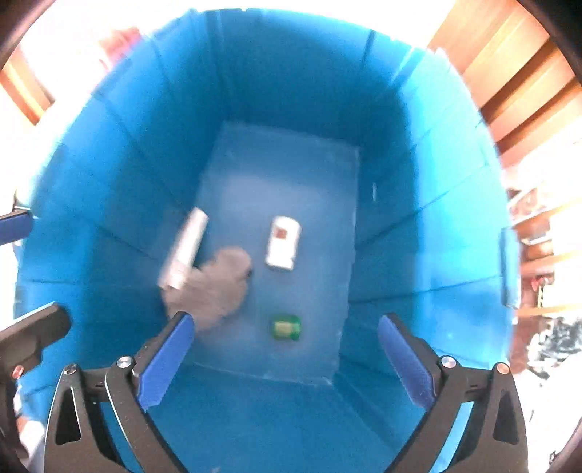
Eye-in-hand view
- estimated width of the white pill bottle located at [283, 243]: 4.9 cm.
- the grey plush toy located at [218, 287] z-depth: 33.2 cm.
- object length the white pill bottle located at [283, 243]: 8.9 cm.
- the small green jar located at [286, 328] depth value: 34.4 cm.
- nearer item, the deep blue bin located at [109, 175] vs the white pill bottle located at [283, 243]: The deep blue bin.
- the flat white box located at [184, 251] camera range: 34.7 cm.
